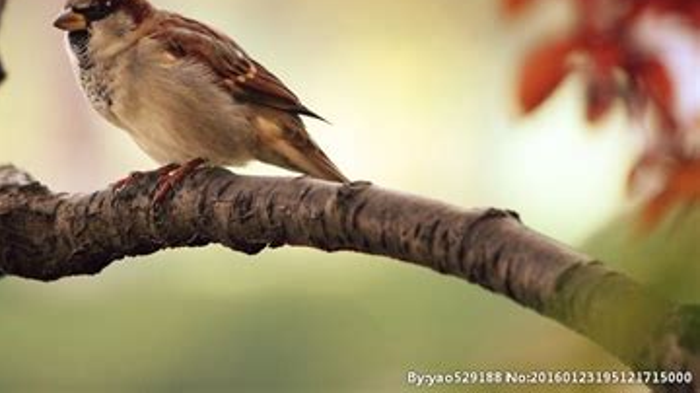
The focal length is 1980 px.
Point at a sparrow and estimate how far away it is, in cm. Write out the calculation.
Location: (181, 86)
Edges: (61, 12), (345, 179)
Apparent size = √((345 − 61)² + (179 − 12)²) = 329 px
True size ≈ 12.8 cm
Distance = focal length × true size ÷ apparent size = 1980 × 12.8 ÷ 329 = 77.0 cm
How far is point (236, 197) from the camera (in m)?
0.613
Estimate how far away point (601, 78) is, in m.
0.756
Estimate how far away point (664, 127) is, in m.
0.731
